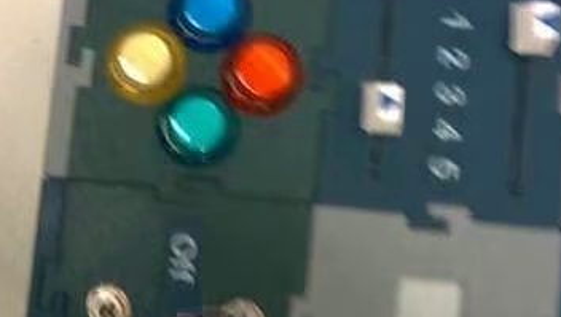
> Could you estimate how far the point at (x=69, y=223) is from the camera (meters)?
about 0.259 m
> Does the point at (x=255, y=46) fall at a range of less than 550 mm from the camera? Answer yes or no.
yes
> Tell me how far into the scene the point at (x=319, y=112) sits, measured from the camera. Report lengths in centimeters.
about 28.0 cm
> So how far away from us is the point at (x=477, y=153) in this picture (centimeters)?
about 28.7 cm
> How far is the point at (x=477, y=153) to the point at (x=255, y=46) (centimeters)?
about 9.8 cm
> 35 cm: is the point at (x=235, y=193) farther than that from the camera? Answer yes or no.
no
